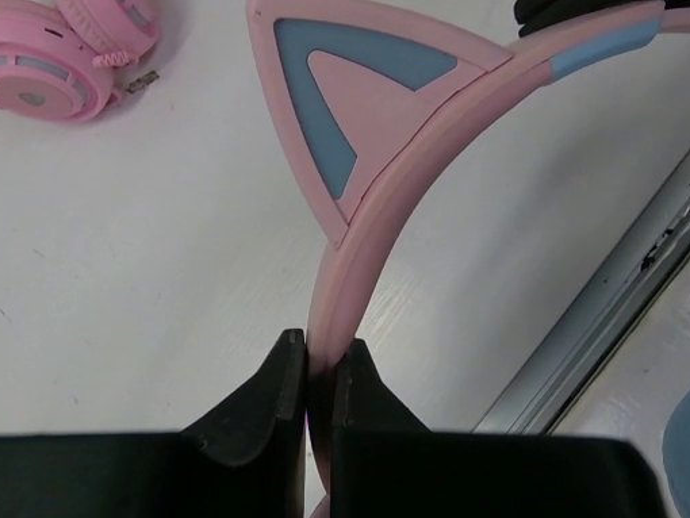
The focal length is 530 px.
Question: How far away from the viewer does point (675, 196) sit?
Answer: 0.370 m.

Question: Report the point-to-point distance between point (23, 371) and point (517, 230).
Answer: 0.433 m.

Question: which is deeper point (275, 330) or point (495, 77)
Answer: Point (275, 330).

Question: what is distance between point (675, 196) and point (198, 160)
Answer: 0.362 m.

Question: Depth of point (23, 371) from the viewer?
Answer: 0.462 m.

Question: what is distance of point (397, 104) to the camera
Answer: 0.111 m.

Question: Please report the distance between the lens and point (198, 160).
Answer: 0.443 m.

